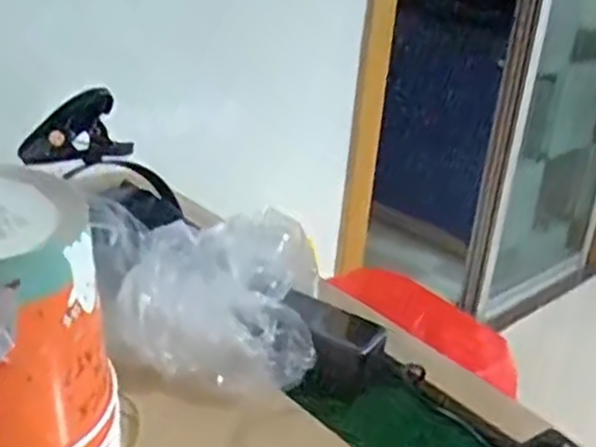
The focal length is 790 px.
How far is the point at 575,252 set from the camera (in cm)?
255.0

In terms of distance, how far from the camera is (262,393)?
2.113 ft

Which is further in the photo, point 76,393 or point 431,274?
point 431,274

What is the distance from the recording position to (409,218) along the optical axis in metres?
2.47

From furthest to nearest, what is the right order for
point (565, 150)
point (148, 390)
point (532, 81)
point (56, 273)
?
point (565, 150) > point (532, 81) > point (148, 390) > point (56, 273)

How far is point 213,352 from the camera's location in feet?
2.14

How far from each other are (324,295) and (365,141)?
1009mm

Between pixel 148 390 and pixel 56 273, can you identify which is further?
pixel 148 390

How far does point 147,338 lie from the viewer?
0.63 m

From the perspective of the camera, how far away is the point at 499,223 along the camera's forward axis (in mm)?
2376

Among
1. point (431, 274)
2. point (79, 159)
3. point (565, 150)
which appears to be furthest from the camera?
point (431, 274)

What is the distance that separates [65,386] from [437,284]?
212.6 centimetres

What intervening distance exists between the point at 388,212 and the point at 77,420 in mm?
2032

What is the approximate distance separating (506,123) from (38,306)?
1883 mm

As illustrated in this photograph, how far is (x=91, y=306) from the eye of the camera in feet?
1.56

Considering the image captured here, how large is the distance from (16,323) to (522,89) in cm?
188.0

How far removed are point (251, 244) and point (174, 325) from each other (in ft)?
0.32

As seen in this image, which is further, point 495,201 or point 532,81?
point 495,201

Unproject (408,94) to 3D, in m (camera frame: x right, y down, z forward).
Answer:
(0.320, -0.372, 2.268)

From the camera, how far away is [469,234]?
2.45m

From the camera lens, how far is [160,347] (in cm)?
62.8

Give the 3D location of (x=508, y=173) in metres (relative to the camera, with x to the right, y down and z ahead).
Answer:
(0.610, -0.146, 2.270)

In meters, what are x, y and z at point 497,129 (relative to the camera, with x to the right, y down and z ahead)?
(0.553, -0.261, 2.170)
